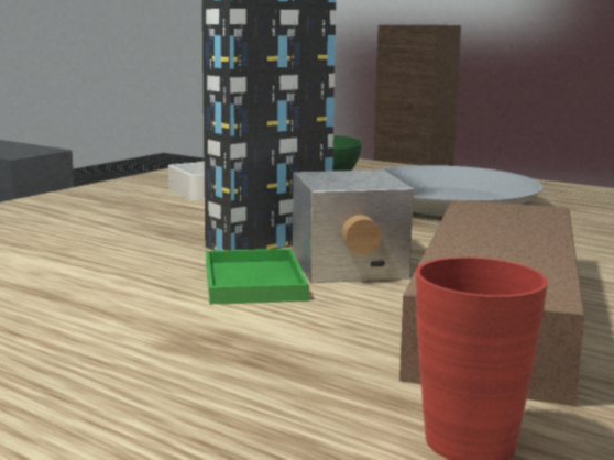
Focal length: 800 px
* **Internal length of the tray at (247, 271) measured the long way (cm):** 9 cm
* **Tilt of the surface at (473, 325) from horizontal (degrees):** 85 degrees
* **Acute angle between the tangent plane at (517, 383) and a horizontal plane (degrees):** 84 degrees
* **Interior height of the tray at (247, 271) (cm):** 1 cm
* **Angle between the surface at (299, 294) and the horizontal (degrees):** 90 degrees
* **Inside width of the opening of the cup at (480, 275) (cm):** 5 cm
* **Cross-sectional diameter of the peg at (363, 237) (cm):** 3 cm
